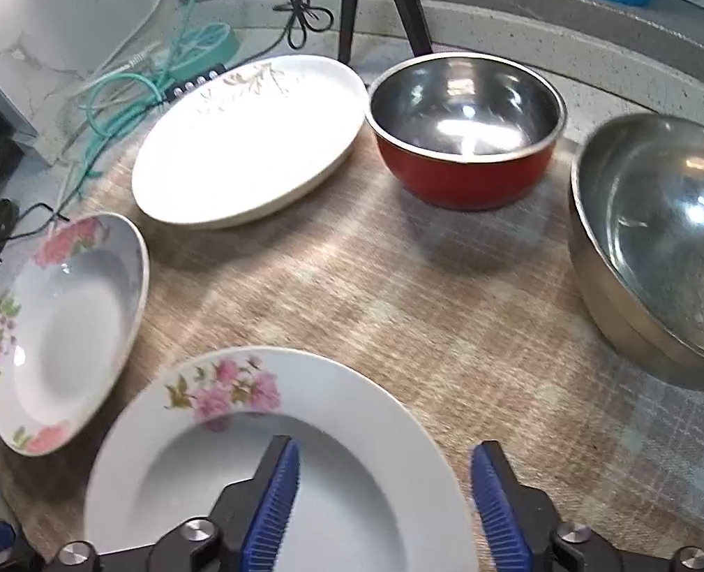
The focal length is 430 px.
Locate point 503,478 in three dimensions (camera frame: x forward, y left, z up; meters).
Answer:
(0.090, -0.036, -0.045)

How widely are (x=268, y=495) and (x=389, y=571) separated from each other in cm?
9.8

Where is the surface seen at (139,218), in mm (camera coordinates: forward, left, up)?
(311, 168, 57)

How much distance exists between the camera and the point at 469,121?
0.25 m

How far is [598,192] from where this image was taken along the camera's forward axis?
170 millimetres

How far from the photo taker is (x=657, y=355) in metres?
0.13

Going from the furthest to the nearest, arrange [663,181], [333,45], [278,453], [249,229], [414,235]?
1. [333,45]
2. [249,229]
3. [414,235]
4. [663,181]
5. [278,453]

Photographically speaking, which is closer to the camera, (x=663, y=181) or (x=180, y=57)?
(x=663, y=181)

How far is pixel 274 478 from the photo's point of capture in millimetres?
94

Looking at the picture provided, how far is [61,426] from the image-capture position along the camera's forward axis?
0.21 metres

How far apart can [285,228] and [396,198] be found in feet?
0.23

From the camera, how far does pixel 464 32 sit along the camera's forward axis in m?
0.37

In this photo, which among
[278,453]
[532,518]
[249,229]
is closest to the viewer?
[532,518]

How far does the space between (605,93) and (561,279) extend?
244mm

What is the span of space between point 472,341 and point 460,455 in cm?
5.6

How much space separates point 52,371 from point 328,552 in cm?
24.5

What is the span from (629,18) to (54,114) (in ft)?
2.18

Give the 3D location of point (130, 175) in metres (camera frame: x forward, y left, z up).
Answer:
(0.342, 0.199, 0.103)

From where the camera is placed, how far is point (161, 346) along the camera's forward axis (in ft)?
0.82

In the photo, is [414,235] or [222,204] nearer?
[414,235]

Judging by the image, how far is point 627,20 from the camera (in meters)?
0.26

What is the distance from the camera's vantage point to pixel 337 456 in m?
0.17

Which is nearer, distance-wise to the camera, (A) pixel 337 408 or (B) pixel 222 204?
(A) pixel 337 408
